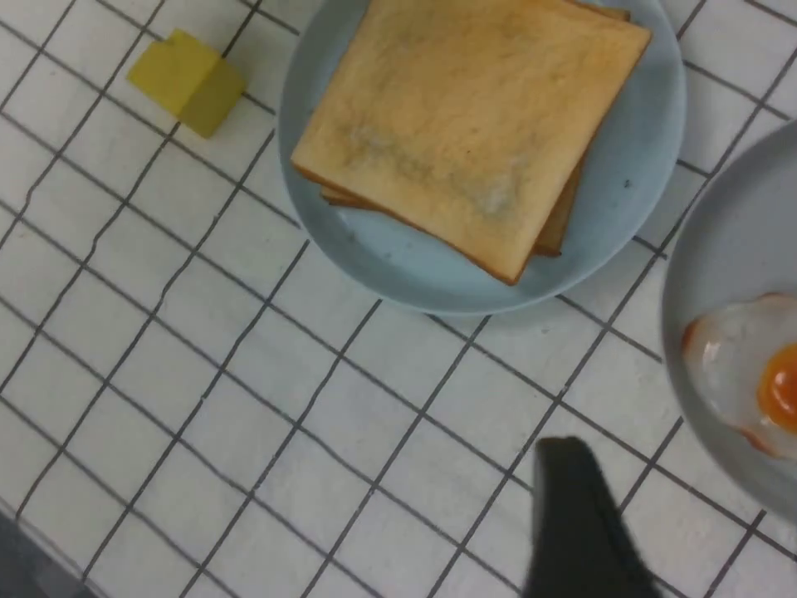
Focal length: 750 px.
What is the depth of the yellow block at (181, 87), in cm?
36.0
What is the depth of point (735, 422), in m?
0.323
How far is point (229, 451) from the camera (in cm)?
37.4
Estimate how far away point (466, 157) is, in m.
0.325
